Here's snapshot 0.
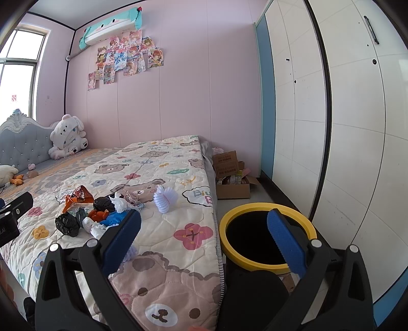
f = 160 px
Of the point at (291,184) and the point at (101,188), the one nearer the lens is the point at (101,188).
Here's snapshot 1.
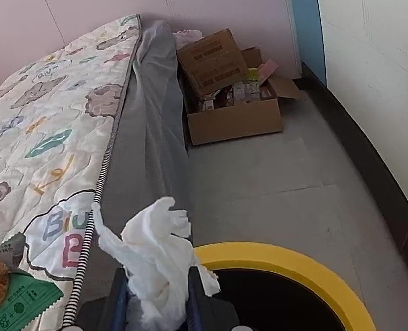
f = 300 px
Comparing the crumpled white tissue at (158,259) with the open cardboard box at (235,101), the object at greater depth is the open cardboard box.
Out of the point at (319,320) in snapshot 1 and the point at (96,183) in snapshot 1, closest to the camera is the point at (319,320) in snapshot 1.
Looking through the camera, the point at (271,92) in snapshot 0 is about 1.363 meters away.
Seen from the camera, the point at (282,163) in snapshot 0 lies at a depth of 1.262 meters.
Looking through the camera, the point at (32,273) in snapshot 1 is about 0.287 meters away.
